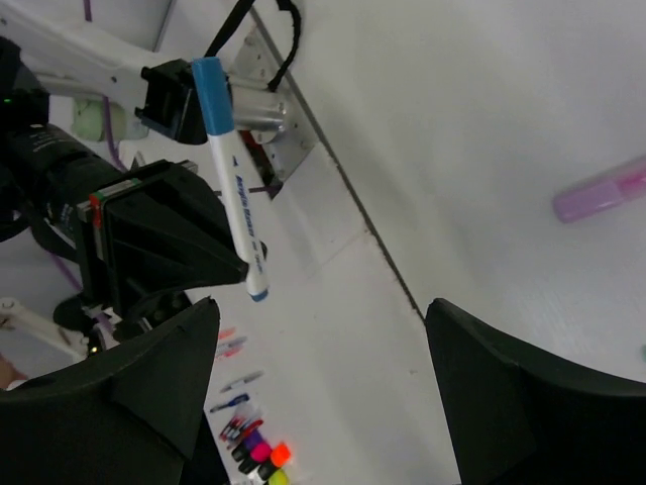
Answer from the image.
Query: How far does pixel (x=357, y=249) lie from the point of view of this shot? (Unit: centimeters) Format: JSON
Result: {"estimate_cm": 46.9}
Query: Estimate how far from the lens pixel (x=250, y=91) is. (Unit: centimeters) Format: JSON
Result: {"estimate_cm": 48.2}
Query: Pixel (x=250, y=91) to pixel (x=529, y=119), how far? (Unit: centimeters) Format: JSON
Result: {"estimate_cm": 31.7}
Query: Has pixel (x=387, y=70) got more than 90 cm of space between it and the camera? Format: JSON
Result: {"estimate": false}
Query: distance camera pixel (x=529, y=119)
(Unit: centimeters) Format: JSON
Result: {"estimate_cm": 32.2}
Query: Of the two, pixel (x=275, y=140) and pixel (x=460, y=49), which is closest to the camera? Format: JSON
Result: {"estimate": "pixel (x=460, y=49)"}
